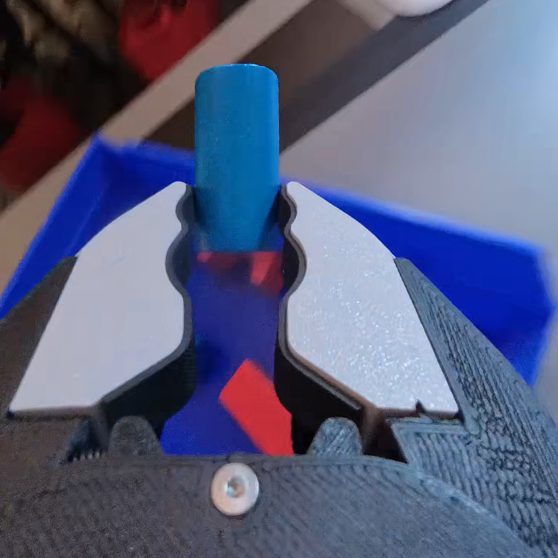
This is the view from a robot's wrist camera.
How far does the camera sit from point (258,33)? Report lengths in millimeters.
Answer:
about 379 millimeters
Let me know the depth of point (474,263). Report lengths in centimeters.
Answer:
about 18.4 centimeters
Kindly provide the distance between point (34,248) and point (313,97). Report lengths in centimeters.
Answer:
about 25.6 centimeters
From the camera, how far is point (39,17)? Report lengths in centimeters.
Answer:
about 136.8 centimeters
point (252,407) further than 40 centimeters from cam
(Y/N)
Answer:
N
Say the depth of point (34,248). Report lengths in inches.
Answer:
about 10.7 inches
